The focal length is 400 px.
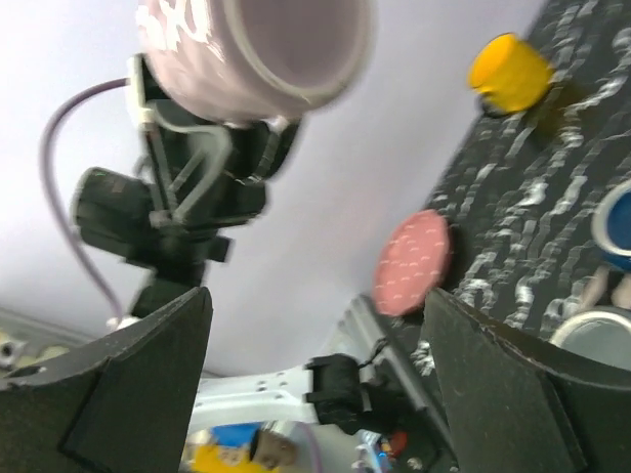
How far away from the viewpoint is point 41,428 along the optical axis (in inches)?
2.31

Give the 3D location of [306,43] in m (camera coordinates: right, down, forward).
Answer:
(-0.003, -0.076, 0.159)

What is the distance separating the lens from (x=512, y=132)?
1.998ft

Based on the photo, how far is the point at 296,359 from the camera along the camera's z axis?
885 millimetres

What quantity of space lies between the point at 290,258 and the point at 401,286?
0.228 m

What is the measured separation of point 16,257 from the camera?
2.318ft

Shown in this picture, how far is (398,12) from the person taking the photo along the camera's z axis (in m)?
0.675

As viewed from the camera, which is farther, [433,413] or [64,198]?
[64,198]

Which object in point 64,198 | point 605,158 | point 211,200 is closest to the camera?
point 211,200

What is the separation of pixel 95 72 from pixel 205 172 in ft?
1.697

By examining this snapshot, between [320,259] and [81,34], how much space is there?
54.3 cm

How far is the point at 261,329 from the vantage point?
0.844 meters

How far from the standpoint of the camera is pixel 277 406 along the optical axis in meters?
0.518

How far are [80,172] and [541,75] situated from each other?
0.738m

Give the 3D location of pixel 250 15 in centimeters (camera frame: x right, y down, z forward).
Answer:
(-2.4, -8.1, 14.7)

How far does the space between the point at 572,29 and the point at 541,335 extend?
0.463m

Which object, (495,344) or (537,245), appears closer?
(495,344)

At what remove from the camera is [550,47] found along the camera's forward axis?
24.03 inches

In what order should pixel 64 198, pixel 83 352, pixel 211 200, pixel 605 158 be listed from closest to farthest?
pixel 83 352 < pixel 211 200 < pixel 605 158 < pixel 64 198

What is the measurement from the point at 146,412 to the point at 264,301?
739 mm

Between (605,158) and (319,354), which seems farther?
(319,354)

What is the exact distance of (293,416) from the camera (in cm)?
52.1

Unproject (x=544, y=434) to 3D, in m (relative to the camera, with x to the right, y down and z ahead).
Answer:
(0.039, 0.034, 0.067)
